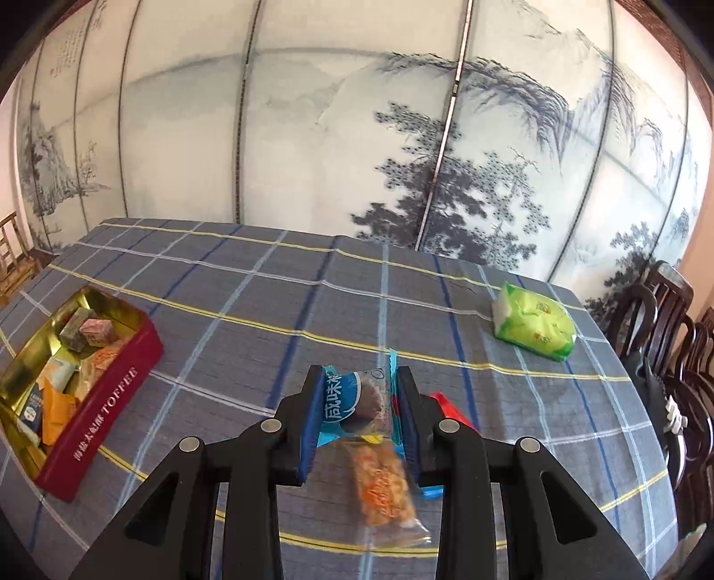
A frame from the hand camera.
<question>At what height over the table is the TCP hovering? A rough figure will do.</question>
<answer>The drop is 13 cm.</answer>
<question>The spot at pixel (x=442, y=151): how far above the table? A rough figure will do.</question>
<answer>It's 21 cm up.</answer>
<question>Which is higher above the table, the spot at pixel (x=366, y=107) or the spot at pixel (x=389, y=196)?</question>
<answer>The spot at pixel (x=366, y=107) is higher.</answer>
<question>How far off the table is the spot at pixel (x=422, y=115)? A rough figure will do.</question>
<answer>Its height is 28 cm.</answer>
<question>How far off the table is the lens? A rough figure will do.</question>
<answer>The camera is at 23 cm.</answer>
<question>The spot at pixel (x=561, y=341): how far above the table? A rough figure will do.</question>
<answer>It's 4 cm up.</answer>
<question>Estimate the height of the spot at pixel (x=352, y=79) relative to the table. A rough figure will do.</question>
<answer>Its height is 34 cm.</answer>
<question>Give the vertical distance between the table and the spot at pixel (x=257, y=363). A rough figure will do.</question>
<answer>It's 0 cm up.</answer>
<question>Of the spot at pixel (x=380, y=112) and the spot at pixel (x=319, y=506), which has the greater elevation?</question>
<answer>It's the spot at pixel (x=380, y=112).</answer>
